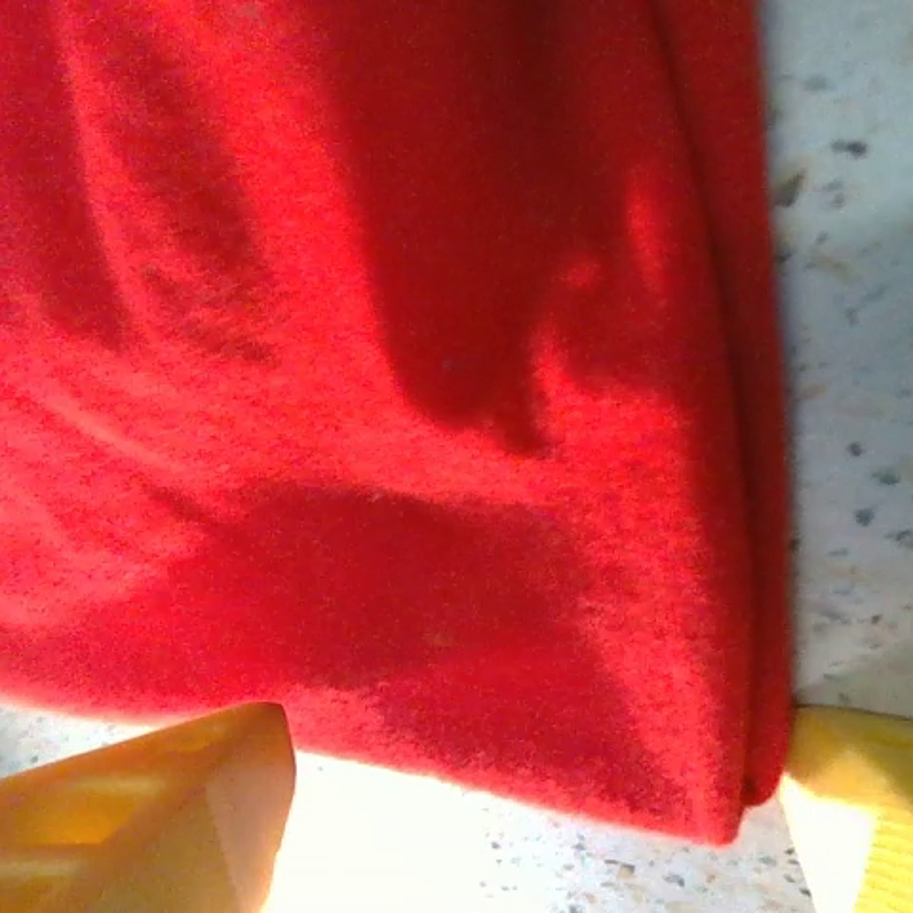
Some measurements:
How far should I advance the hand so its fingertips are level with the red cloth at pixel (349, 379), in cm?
1.2 centimeters.
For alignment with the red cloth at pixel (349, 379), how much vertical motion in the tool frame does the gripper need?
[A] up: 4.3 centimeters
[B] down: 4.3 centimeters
[A] up: 4.3 centimeters
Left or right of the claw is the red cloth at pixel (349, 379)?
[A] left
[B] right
[A] left
